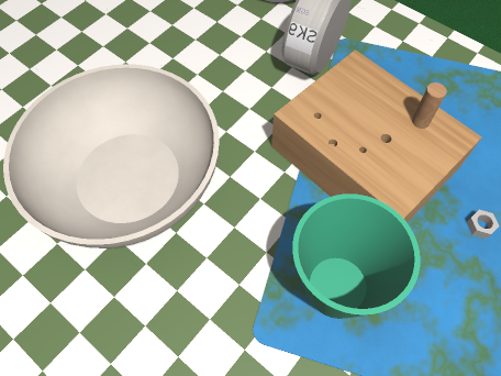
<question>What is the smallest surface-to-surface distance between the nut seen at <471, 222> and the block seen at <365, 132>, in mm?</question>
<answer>34 millimeters.</answer>
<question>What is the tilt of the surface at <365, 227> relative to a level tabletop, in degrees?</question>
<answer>79°.</answer>
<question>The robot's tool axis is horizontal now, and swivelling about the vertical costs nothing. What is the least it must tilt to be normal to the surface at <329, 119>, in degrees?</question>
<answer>90°.</answer>
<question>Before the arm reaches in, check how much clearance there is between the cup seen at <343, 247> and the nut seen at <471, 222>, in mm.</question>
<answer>94 millimeters.</answer>
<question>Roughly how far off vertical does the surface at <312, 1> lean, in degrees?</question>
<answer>70°.</answer>
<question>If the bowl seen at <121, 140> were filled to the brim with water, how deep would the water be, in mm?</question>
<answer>51 millimeters.</answer>
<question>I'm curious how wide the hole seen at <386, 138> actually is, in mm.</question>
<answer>9 millimeters.</answer>
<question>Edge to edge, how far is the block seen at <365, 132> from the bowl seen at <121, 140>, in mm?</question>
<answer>48 millimeters.</answer>
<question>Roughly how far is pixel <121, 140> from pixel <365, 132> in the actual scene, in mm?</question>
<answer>215 millimeters.</answer>
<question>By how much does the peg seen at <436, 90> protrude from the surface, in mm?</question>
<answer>40 millimeters.</answer>
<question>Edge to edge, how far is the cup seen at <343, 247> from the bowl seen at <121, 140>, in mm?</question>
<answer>79 millimeters.</answer>
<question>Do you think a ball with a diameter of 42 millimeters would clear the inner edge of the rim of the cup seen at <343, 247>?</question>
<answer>Yes.</answer>
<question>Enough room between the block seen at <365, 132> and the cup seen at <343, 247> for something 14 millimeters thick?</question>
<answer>Yes.</answer>
